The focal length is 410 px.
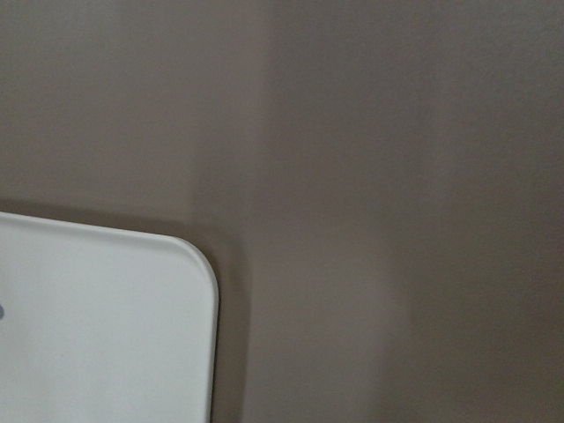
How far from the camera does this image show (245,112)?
228mm

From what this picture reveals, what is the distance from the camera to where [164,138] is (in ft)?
0.82

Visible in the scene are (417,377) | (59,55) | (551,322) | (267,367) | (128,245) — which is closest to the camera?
(551,322)

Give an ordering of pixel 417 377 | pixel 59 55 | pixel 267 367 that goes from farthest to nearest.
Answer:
pixel 59 55, pixel 267 367, pixel 417 377

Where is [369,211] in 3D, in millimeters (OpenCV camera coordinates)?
(44, 1, 205)

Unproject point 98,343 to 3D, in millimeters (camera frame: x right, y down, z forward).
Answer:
(-124, 89, 274)

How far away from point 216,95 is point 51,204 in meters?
0.15

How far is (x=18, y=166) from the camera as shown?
0.30 m

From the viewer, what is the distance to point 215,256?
0.24 metres

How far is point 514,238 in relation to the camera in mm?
182

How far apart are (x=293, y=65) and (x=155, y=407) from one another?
0.22 meters

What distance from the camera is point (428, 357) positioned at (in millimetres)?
198

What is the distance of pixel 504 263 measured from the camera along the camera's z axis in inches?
7.23

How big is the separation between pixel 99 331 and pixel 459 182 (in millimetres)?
240

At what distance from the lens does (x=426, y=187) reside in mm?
194

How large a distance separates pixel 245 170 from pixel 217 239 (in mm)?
44

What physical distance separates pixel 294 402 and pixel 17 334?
0.724 ft

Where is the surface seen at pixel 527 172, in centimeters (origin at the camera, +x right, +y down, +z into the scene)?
(10.7, -1.7, 17.8)

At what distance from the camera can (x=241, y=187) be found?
0.23m

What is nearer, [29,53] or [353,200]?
[353,200]

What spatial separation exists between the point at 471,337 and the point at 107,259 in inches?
8.50

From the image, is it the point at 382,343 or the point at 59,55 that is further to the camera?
the point at 59,55

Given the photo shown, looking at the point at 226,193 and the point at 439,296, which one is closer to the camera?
the point at 439,296
